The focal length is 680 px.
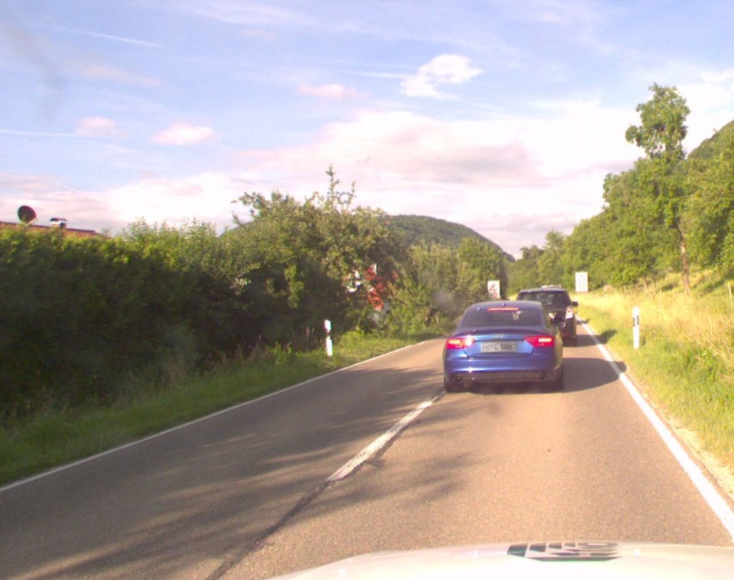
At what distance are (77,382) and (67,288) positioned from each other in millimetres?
1957

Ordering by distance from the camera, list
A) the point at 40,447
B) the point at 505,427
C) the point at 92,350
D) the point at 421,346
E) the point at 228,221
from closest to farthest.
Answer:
the point at 505,427 < the point at 40,447 < the point at 92,350 < the point at 421,346 < the point at 228,221

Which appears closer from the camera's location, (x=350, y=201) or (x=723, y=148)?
(x=723, y=148)

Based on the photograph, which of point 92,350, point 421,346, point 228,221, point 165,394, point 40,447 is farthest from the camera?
point 228,221

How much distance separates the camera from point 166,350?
57.4 feet

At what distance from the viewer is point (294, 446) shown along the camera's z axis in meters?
7.41

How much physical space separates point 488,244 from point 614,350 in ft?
211

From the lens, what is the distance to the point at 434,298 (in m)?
48.2

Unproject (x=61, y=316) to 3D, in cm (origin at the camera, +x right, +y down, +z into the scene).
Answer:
(-547, 48, 1497)

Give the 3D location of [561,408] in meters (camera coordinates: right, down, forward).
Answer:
(2.50, 1.51, 8.37)

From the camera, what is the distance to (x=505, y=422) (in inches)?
303

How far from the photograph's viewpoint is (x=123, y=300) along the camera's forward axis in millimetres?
16798

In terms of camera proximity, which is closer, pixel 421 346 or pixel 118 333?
pixel 118 333

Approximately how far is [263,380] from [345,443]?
6.10 metres

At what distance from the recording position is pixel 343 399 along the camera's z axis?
1060 cm

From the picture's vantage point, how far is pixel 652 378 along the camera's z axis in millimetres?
10161

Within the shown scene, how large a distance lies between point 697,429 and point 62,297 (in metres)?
12.2

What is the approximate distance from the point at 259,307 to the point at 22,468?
1348 centimetres

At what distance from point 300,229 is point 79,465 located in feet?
66.7

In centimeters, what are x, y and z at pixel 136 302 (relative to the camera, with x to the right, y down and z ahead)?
(-479, 27, 1700)

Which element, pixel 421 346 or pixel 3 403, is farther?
pixel 421 346

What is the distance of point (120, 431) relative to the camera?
29.6 ft

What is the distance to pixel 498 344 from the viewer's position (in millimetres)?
9588
